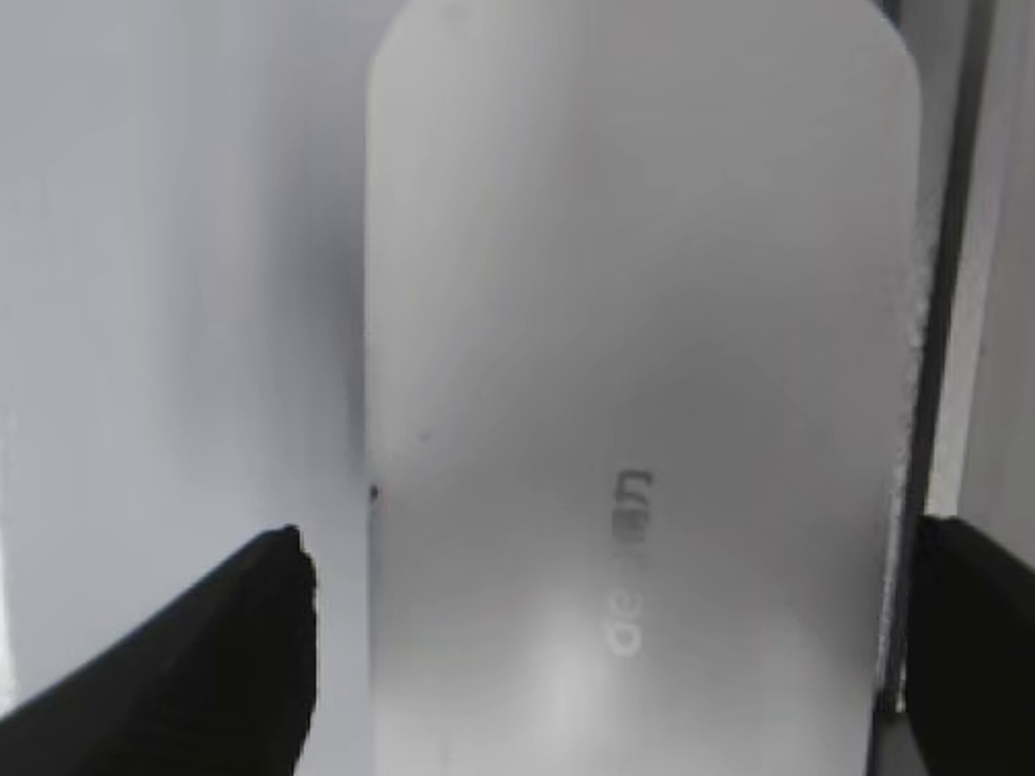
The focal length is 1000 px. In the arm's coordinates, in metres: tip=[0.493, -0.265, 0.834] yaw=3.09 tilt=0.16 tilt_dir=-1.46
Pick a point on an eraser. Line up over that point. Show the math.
Eraser: at (641, 456)
Where the gripper would land: (606, 590)
Offset right in the picture ≈ 0.004 m
Offset up in the picture ≈ 0.016 m
Picture right, in the arm's axes = (cos(yaw), sin(yaw)) = (cos(3.09), sin(3.09)) = (-0.999, 0.052)
Picture up, in the arm's axes = (-sin(yaw), cos(yaw)) = (-0.052, -0.999)
Move = offset right × picture right + offset up × picture up = 0.004 × (-0.999, 0.052) + 0.016 × (-0.052, -0.999) = (-0.005, -0.016) m
Goal = tip + move = (0.493, -0.265) + (-0.005, -0.016) = (0.488, -0.281) m
Length of the move = √((-0.005)² + (-0.016)²) = 0.017 m
Lined up to begin with (within 0.02 m)? 0.017 < 0.02, so yes
